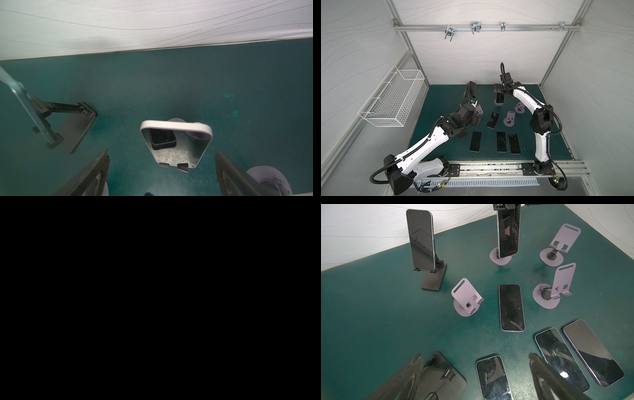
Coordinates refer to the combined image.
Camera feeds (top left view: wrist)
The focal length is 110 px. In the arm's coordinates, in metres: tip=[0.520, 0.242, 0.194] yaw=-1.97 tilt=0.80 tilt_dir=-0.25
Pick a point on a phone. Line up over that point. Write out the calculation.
Phone: pixel (186, 149)
Going straight down, the gripper lands at: (166, 149)
Gap right in the picture ≈ 0.025 m
Gap up in the picture ≈ 0.001 m
Picture right, in the arm's axes = (cos(yaw), sin(yaw)) = (cos(-1.97), sin(-1.97)) = (-0.389, -0.921)
Picture up, in the arm's axes = (-sin(yaw), cos(yaw)) = (0.921, -0.389)
Move = gap right × picture right + gap up × picture up = 0.025 × (-0.389, -0.921) + 0.001 × (0.921, -0.389) = (-0.009, -0.023) m
Goal = tip + move = (0.520, 0.242) + (-0.009, -0.023) = (0.511, 0.219) m
Length of the move = √((-0.009)² + (-0.023)²) = 0.025 m
Already lined up (within 0.02 m)? 0.025 ≥ 0.02, so no
